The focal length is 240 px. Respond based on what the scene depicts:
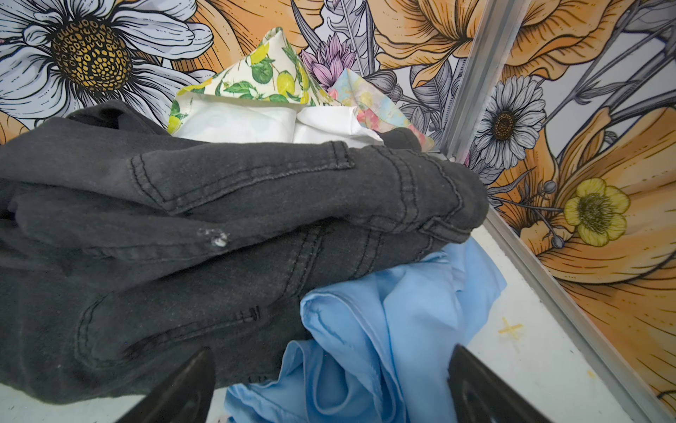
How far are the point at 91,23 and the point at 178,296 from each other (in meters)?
0.403

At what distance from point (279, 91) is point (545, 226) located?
35.4 centimetres

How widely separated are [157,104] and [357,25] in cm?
32.5

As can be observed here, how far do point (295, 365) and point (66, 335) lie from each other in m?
0.147

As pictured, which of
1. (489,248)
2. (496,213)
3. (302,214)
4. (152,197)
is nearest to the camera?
(302,214)

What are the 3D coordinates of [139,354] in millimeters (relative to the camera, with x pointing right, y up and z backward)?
(-110, -70, -135)

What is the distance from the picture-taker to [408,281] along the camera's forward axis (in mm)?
134

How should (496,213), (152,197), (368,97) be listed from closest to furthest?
(152,197)
(368,97)
(496,213)

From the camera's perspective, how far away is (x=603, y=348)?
0.772 ft

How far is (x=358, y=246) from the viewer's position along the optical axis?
0.132 m

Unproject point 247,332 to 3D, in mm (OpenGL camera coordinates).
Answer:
(-51, -61, -143)

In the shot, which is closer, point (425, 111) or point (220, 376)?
point (220, 376)

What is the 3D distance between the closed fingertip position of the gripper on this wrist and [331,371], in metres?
0.057

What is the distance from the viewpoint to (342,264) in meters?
0.132

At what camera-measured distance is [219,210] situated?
0.427ft

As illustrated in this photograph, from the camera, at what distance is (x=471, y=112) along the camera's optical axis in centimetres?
40.1

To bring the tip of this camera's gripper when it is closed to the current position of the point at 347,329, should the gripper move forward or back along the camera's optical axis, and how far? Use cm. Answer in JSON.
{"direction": "forward", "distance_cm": 3.7}

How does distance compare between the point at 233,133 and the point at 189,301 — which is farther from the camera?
the point at 233,133

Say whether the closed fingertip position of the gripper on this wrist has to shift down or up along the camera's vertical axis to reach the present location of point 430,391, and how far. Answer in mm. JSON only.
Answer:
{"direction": "down", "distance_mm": 17}

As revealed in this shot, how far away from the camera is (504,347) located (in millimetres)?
191

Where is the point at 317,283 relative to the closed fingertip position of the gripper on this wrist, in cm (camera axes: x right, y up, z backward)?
(-0.7, 1.9, -3.9)

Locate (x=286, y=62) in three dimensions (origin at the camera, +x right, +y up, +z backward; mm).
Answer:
(-43, 144, -226)

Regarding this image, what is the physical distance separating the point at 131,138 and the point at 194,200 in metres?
0.111

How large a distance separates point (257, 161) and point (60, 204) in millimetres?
115

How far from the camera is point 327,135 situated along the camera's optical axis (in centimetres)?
24.7

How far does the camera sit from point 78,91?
1.156 feet

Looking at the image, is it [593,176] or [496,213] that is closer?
[593,176]
